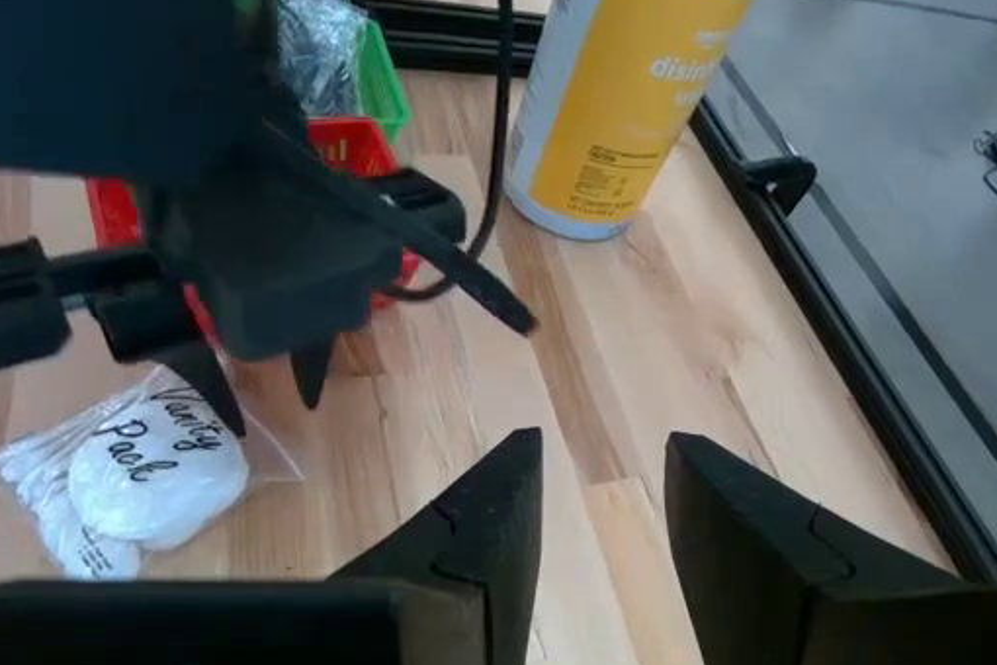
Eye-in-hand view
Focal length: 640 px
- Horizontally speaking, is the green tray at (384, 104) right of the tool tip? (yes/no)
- No.
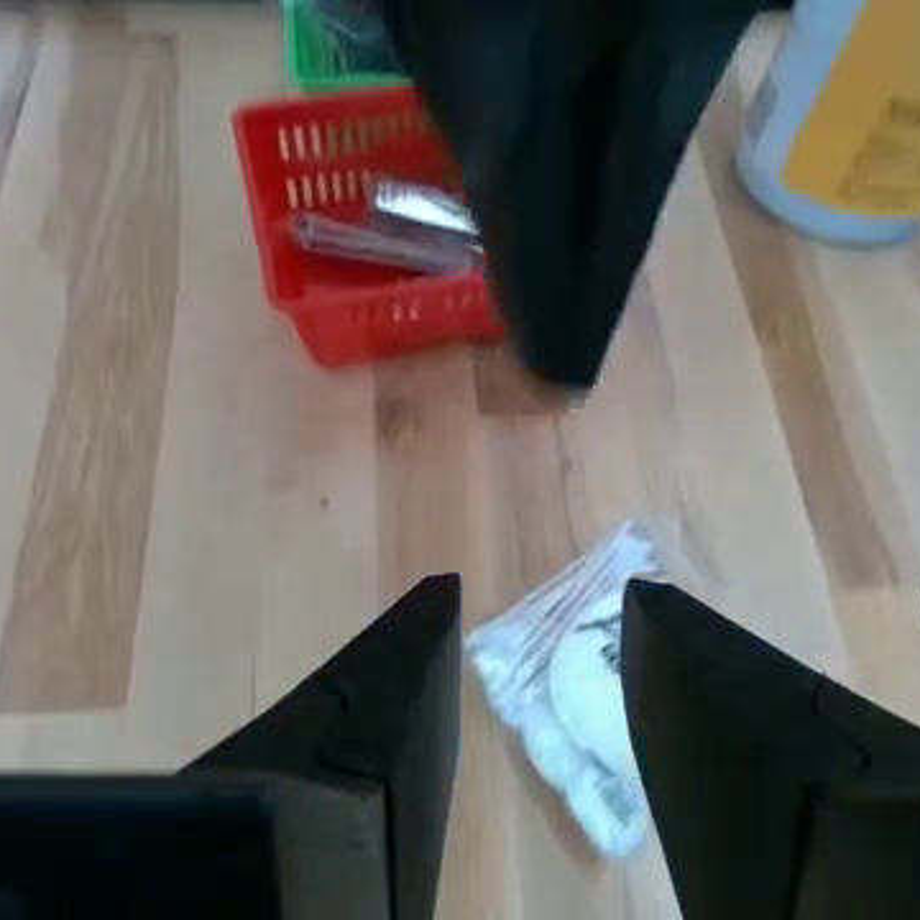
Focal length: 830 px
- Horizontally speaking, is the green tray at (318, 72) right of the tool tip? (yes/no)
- No.
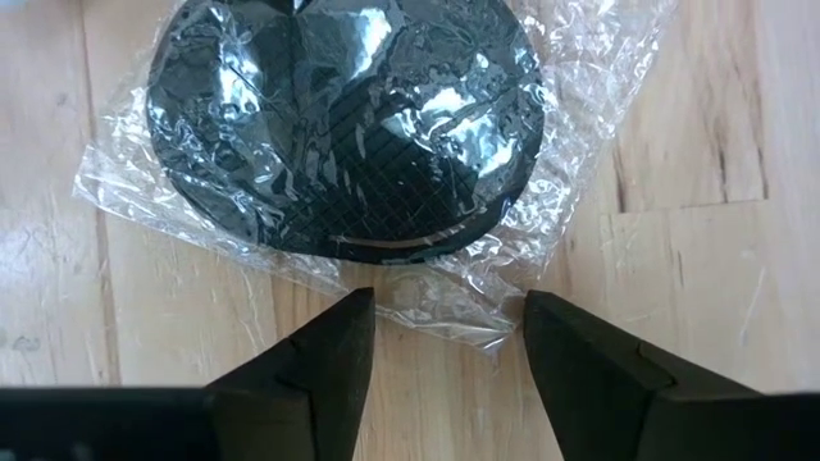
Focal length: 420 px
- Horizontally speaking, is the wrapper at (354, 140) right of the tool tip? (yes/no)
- No.
